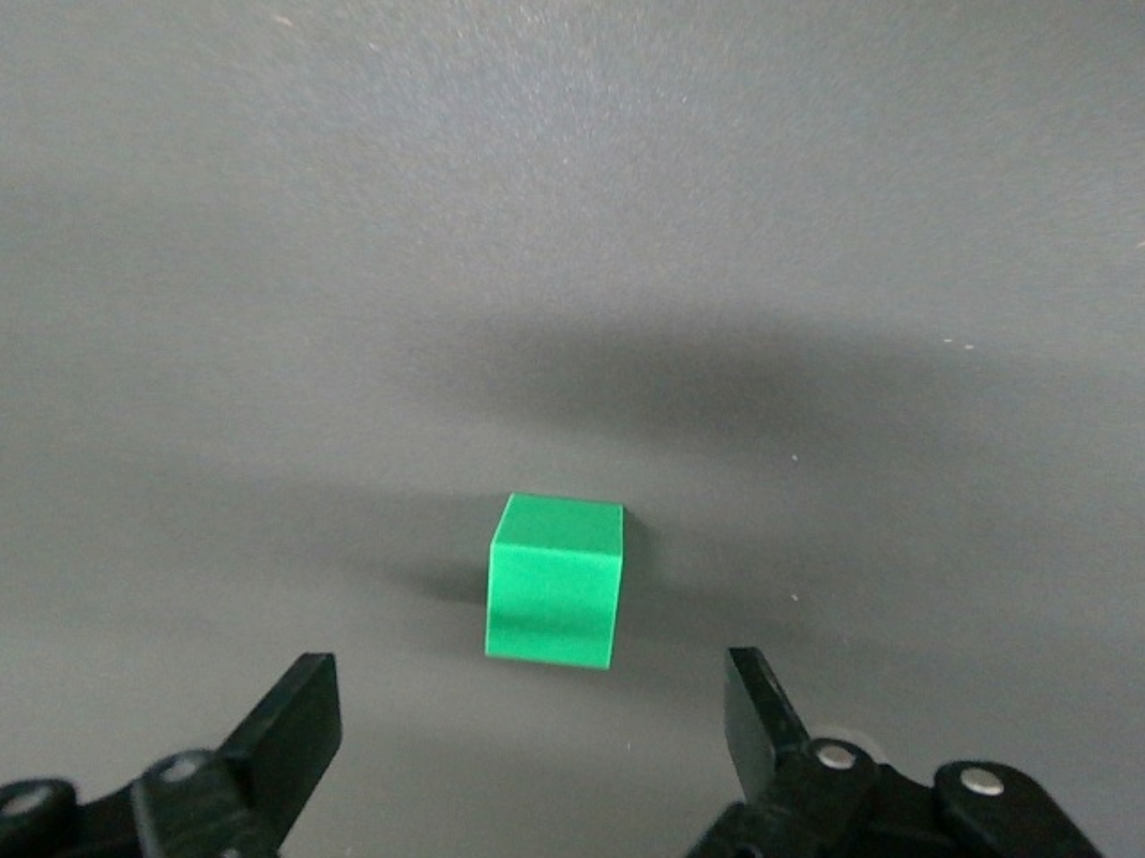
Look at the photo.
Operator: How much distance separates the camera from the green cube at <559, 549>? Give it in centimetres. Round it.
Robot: Looks like 18 cm.
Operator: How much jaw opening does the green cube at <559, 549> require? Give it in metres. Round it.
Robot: Maybe 0.03 m.
